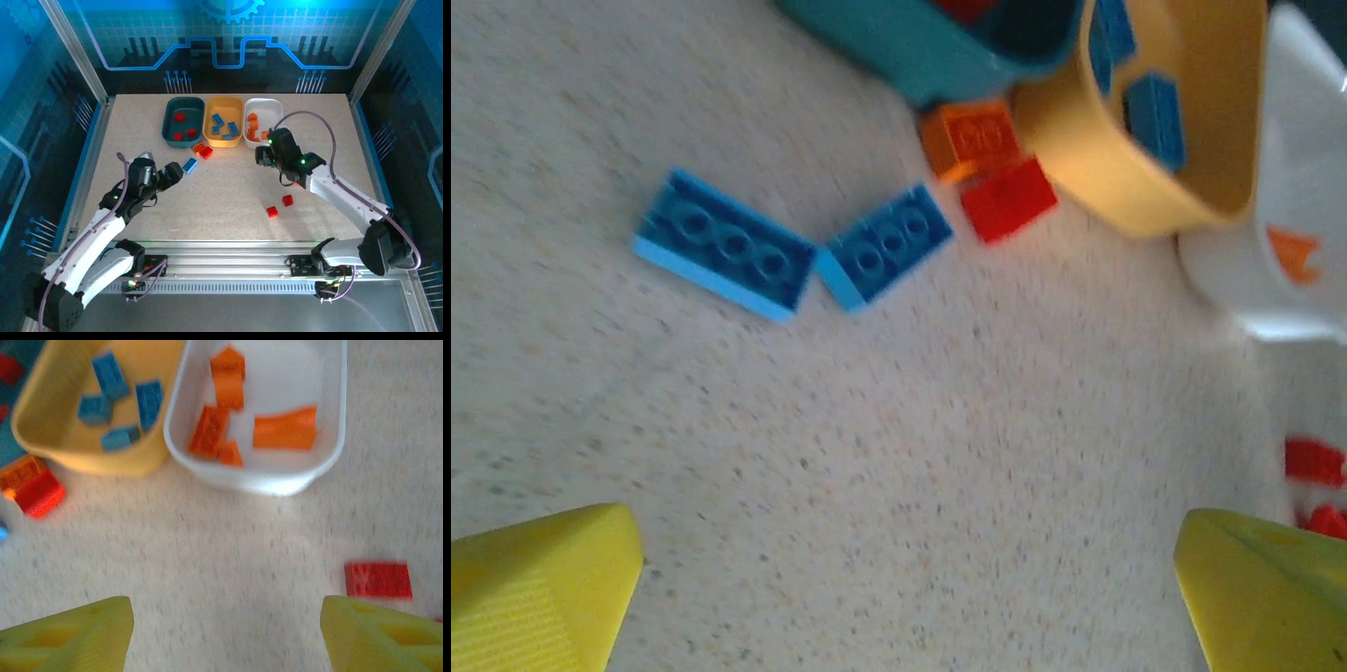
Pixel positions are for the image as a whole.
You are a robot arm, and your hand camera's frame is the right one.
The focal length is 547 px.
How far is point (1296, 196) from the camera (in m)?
0.483
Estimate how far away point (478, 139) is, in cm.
18.9
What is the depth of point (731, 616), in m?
0.207
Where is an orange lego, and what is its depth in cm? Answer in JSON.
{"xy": [966, 136], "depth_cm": 28.4}
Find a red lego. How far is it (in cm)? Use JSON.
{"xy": [1008, 199], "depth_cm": 28.6}
